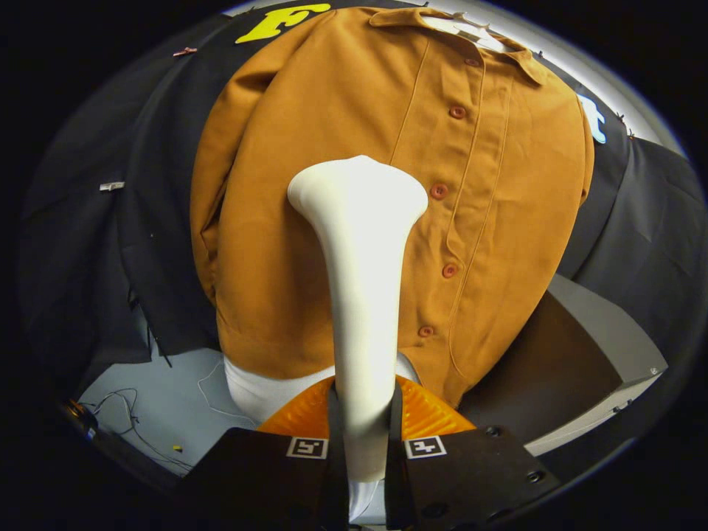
The white form at pixel (262, 394) vs the white garment steamer at pixel (362, 280): is the first one nearer the camera? Yes or no?
no
Which object has the greater depth, point (536, 389) or point (195, 138)?
point (195, 138)
Please report the distance between the lens and the mustard-brown button-up shirt at pixel (465, 184). Roughly is fine.
7 in
